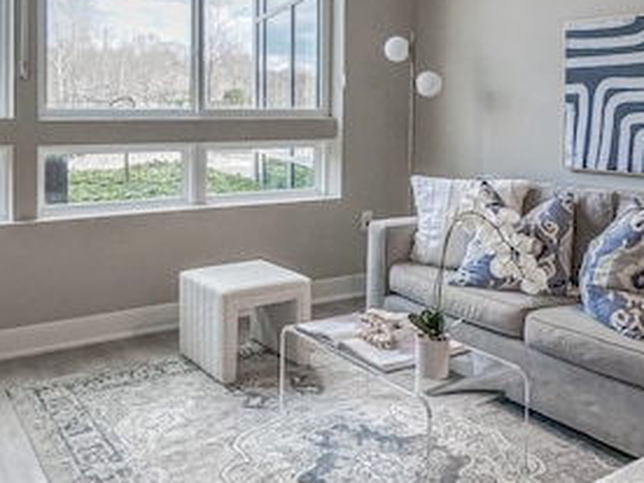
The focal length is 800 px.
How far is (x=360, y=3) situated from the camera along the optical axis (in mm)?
5137

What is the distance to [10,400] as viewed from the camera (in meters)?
3.47

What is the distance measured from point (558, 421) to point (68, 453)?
1.90 metres

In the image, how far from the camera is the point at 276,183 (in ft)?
16.8

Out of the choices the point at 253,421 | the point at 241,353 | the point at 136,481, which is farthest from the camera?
the point at 241,353

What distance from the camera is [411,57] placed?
5363 mm

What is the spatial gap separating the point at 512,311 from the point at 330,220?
6.60 ft

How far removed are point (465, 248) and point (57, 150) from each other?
7.19 ft

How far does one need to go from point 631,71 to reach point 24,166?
10.0 ft

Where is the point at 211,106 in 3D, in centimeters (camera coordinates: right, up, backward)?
(-65, 80, -475)

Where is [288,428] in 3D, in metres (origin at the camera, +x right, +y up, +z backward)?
(-0.13, -0.75, -3.16)

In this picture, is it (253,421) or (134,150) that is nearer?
(253,421)

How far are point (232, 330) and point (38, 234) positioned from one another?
1.23 m

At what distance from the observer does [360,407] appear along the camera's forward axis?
3.37 meters

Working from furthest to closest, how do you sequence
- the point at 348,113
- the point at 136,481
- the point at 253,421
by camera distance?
1. the point at 348,113
2. the point at 253,421
3. the point at 136,481

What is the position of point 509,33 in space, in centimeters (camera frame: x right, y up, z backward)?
(108, 119, -459)

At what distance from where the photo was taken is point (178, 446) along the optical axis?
3000 mm

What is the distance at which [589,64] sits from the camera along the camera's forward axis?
13.4 feet

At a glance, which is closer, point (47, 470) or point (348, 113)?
point (47, 470)

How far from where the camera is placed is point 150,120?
4490 mm

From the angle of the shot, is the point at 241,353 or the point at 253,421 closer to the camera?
the point at 253,421

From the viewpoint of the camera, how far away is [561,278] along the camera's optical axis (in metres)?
3.53

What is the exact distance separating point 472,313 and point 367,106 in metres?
2.15
